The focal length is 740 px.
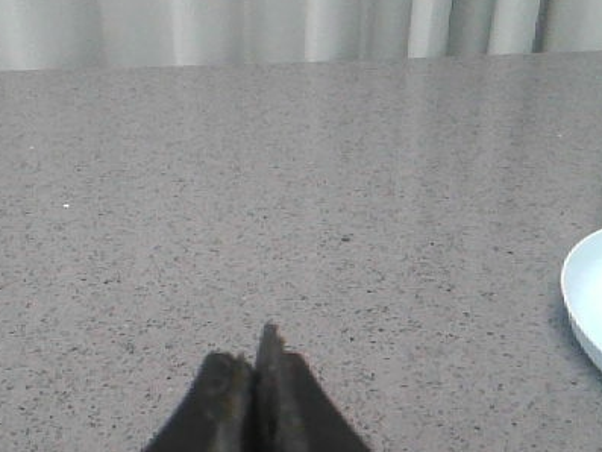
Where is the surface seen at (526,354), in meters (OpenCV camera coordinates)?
(0.111, 0.063, 0.375)

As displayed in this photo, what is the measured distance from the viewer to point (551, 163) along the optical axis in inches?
22.10

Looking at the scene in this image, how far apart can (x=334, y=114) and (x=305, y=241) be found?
8.18 inches

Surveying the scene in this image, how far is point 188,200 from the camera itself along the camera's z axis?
1.651 ft

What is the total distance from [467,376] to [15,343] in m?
0.225

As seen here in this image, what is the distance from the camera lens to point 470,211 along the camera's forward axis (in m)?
0.496

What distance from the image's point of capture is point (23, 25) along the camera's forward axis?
70.0 centimetres

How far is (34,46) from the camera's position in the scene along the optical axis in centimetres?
71.4

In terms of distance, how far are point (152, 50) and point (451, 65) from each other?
0.297 m

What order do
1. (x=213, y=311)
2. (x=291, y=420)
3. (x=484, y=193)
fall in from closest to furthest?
(x=291, y=420)
(x=213, y=311)
(x=484, y=193)

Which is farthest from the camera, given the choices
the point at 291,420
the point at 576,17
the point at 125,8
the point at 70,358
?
the point at 576,17

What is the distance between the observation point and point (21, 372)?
0.354m

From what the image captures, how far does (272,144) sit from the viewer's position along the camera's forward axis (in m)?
0.585

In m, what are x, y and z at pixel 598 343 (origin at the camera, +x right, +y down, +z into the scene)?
(0.136, 0.054, 0.353)

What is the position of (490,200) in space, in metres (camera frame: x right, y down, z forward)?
(0.127, -0.017, 0.509)

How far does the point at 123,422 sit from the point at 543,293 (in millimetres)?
236

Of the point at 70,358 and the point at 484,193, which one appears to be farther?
the point at 484,193

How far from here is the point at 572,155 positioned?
0.572 meters

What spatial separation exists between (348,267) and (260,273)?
5.2 cm

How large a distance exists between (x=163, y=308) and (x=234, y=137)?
0.751ft

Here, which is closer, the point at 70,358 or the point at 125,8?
the point at 70,358

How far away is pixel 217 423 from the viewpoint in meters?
0.093

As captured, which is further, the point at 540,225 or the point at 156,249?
the point at 540,225
